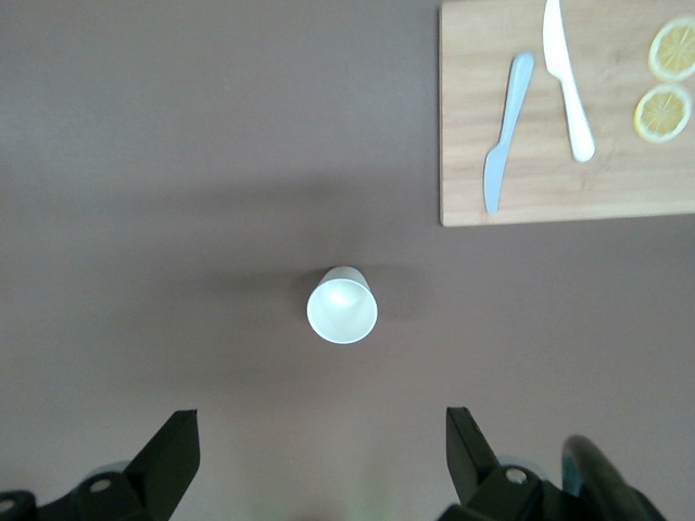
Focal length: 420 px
Input: What depth would a depth sensor at the camera report for point 76,208? Measure in m. Number only.
Output: 0.511
Input: What depth does the camera see point 475,27 at? Measure in m. Number only.
Output: 0.443
Input: Now find how far point 637,178 is from point 321,465. Measure in m. Number only.
Output: 0.561
Input: Point 475,27 and point 460,262: distance? Measure in m. Number only.
Output: 0.262
Input: Between point 637,178 and point 321,465, how much farther out is the latter? Measure in m. Number only.
Output: 0.129
Input: Estimate the distance that separates point 454,393 and point 76,208. Measure in m. Number only.
Output: 0.543
Input: Point 454,393 — depth? Measure in m. Number only.
Output: 0.577
